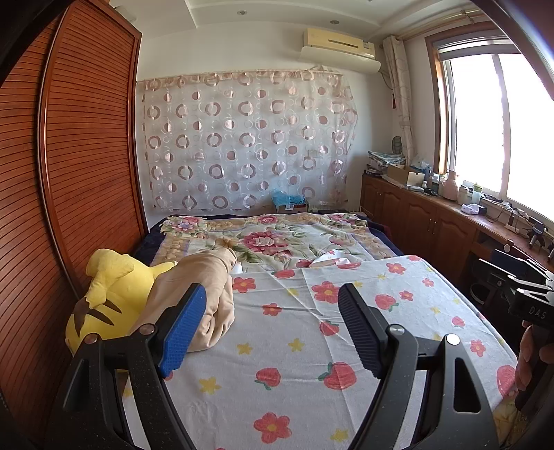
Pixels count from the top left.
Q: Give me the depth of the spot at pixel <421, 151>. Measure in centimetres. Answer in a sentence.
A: From the viewpoint of this photo, the spot at pixel <421, 151> is 165.9 cm away.
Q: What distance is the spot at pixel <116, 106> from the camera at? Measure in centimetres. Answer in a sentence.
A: Measured from the camera, the spot at pixel <116, 106> is 75.0 cm away.
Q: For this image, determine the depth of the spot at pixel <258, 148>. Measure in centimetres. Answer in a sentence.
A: The spot at pixel <258, 148> is at a depth of 198.7 cm.
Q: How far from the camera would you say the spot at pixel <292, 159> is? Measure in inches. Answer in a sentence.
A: The z-distance from the camera to the spot at pixel <292, 159> is 81.5 in.
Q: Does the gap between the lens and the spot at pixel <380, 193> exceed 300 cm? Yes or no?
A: no
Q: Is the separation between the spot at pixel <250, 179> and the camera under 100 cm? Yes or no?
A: no
